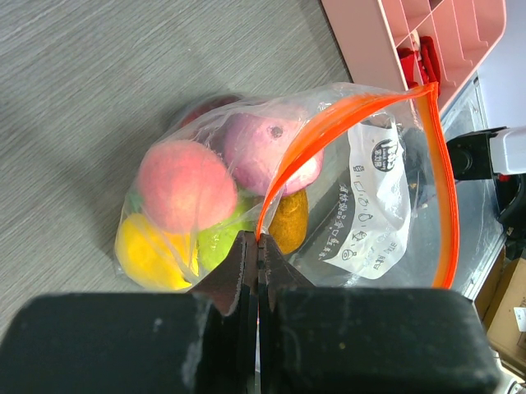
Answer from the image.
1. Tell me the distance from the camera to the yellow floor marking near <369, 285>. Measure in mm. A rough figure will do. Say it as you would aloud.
Not visible.
2. Find an orange zipper and give the pixel.
<329, 135>
